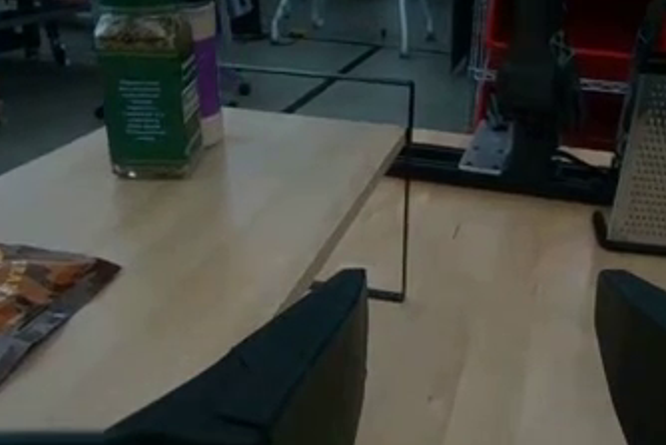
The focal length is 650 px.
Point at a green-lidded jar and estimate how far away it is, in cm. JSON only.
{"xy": [140, 24], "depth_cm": 34.4}
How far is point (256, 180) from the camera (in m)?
0.377
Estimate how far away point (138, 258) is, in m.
0.288
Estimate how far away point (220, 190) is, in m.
0.359
